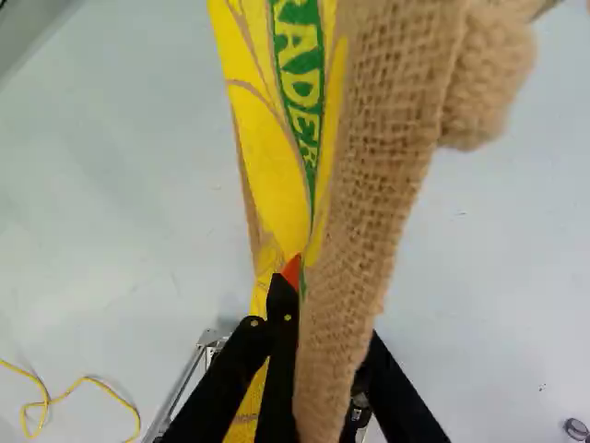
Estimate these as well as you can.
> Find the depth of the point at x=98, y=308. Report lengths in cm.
68.8 centimeters
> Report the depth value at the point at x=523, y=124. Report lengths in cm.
52.3 centimeters
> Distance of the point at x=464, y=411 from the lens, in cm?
81.3 centimeters
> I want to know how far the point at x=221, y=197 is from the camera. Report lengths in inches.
23.0 inches
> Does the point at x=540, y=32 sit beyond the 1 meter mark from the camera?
No
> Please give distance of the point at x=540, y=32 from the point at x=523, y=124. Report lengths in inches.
7.9 inches
